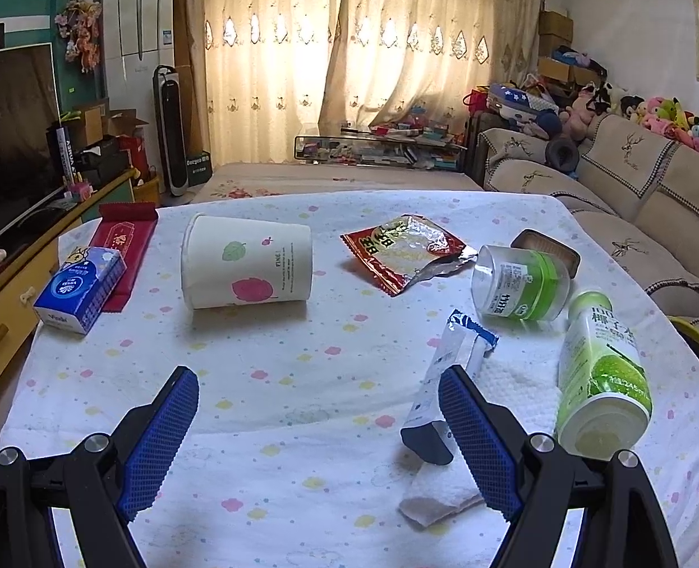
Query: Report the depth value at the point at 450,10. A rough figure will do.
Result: 2.0 m
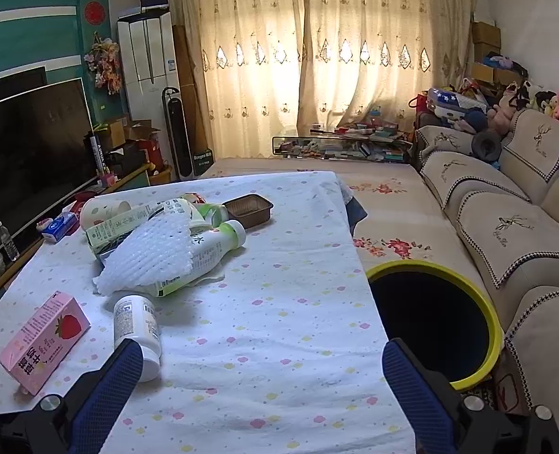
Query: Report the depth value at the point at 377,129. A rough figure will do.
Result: 2.5 m
